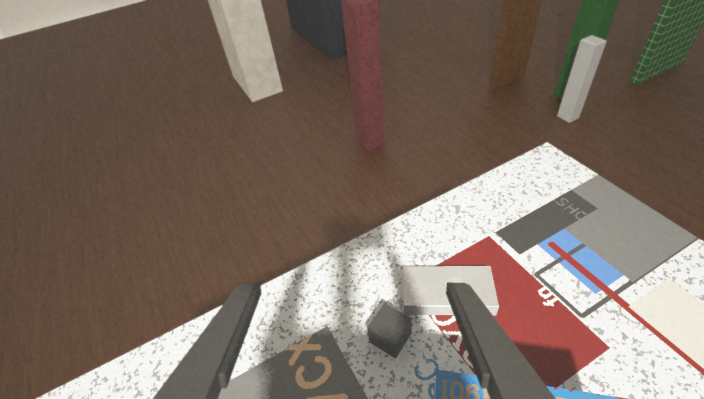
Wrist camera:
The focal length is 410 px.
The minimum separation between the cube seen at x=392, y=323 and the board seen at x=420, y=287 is 1.0 cm.
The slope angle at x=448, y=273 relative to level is 1°.
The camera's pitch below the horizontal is 45°.
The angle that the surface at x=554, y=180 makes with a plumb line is 90°.
